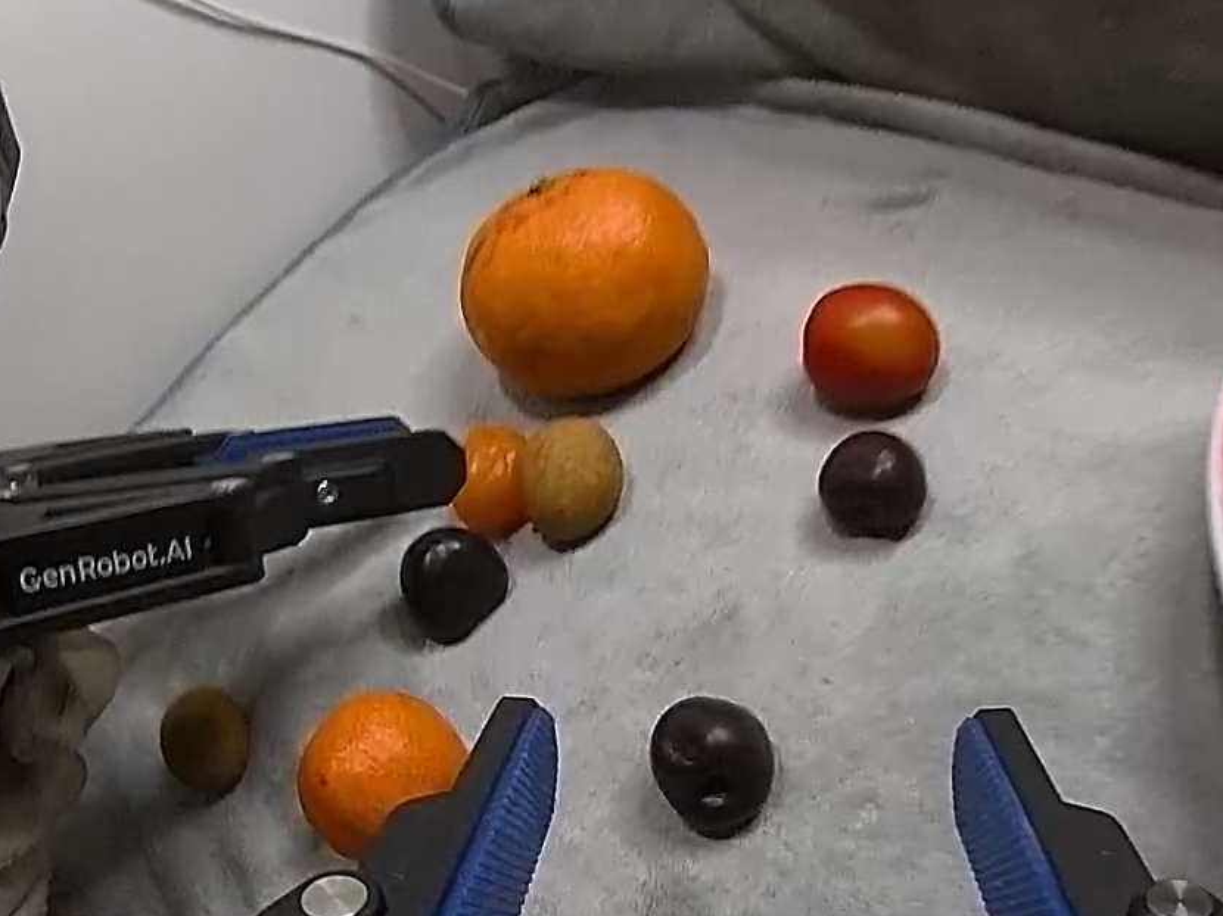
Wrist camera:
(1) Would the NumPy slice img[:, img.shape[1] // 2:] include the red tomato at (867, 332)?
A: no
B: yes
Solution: B
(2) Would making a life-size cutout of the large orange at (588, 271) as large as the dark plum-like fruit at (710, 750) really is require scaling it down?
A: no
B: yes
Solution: B
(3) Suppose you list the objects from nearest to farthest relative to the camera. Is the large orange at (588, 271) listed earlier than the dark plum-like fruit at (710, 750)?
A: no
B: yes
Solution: A
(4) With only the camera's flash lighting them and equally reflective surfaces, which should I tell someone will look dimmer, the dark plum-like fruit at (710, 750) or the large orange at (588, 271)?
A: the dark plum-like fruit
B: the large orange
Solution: B
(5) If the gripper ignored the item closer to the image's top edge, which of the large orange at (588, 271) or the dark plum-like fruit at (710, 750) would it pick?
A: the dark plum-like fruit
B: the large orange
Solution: A
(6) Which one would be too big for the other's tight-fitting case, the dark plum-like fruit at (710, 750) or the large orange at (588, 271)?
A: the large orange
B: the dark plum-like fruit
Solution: A
